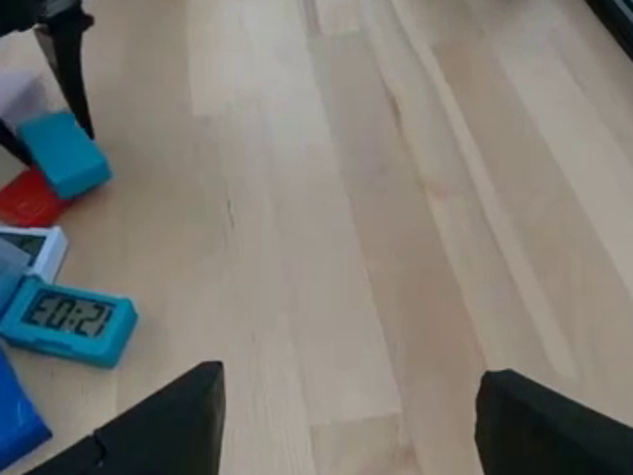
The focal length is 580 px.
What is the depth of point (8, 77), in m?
0.440
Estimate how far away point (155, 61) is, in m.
0.449
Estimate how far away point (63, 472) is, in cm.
6.5
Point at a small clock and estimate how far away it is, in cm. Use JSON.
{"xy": [68, 315], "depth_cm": 30.4}
